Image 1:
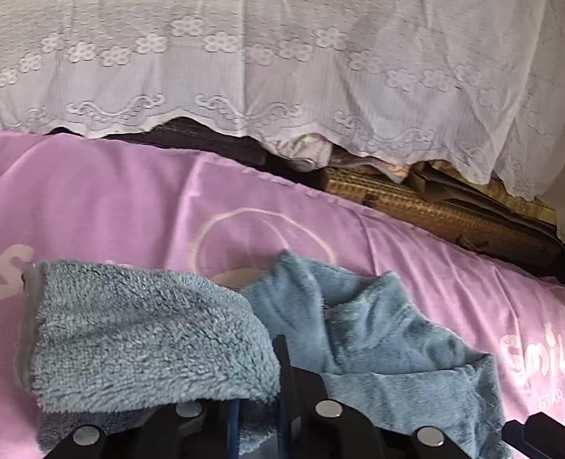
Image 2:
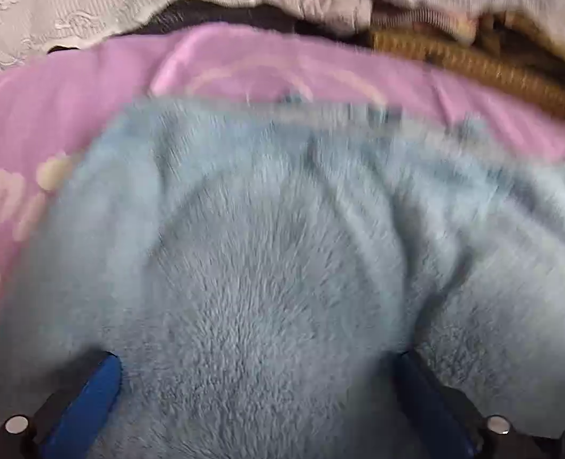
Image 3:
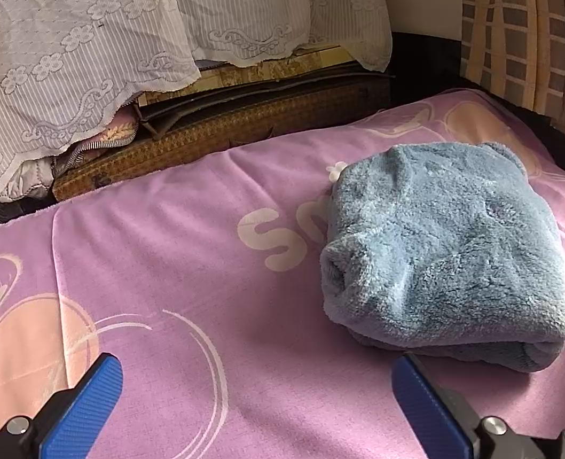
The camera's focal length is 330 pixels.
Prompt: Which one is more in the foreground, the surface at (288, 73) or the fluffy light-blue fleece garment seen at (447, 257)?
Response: the fluffy light-blue fleece garment seen at (447, 257)

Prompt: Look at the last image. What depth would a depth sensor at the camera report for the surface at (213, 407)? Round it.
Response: 0.18 metres

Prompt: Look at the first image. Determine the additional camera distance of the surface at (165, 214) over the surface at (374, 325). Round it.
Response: 0.05 metres

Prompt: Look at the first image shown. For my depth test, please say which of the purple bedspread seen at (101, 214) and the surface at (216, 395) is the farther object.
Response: the purple bedspread seen at (101, 214)

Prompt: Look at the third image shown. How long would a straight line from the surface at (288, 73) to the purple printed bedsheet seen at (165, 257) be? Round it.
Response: 0.44 metres

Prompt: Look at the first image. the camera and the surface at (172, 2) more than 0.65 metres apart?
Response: no

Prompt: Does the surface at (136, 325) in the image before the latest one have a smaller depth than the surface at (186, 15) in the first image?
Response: yes

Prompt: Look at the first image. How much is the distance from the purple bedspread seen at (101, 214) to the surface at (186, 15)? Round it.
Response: 0.33 metres

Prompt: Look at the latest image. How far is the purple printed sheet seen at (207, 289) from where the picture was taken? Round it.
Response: 0.26 metres

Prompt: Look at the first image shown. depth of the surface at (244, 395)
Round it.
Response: 0.08 metres

